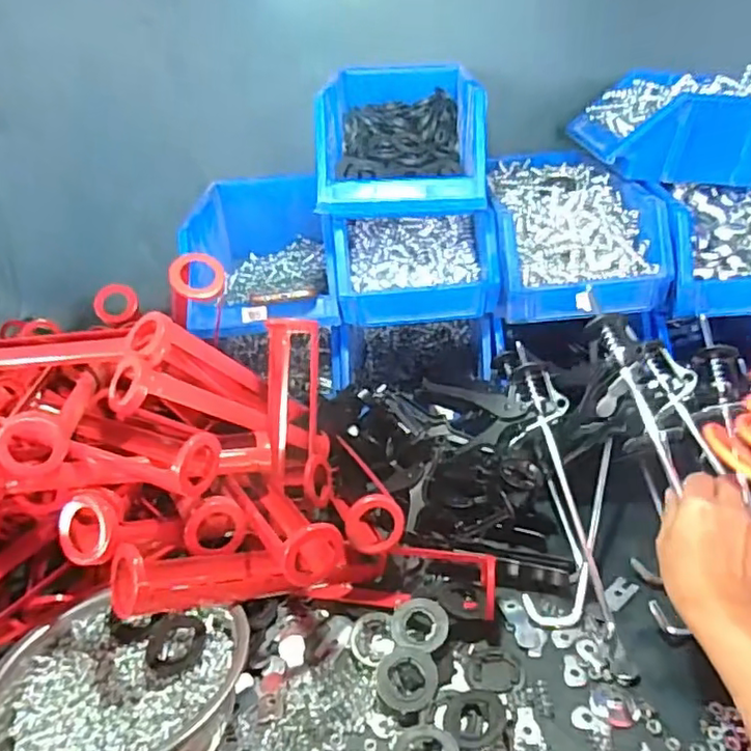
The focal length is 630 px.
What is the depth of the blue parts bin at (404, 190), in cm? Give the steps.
Edges: (314, 137), (487, 137)
Actual size ~ 22.9 cm
Size in pixels = 487 - 314 = 173 px
Depth = focal length * actual size / size in pixels = 630 * 22.9 / 173 = 83.4 cm
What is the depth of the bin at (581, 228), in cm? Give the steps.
Edges: (497, 235), (670, 235)
Actual size ~ 24.4 cm
Size in pixels = 670 - 497 = 173 px
Depth = focal length * actual size / size in pixels = 630 * 24.4 / 173 = 88.9 cm
